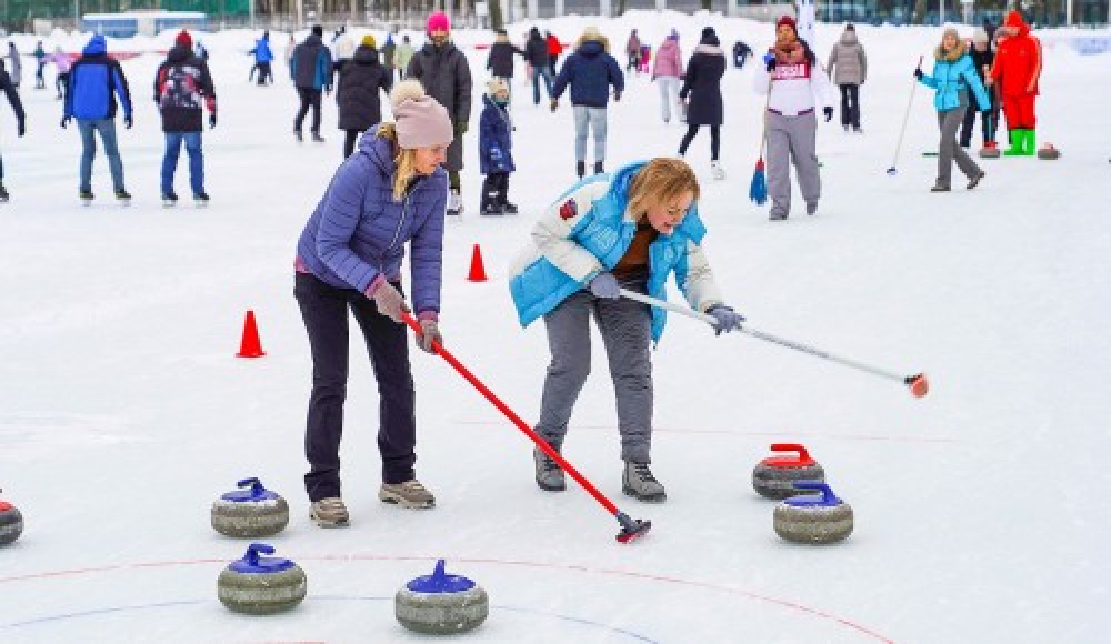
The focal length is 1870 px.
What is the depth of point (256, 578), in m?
4.984
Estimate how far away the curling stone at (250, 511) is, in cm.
581.2
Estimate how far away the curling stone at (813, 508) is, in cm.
570.7
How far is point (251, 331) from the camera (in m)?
9.281
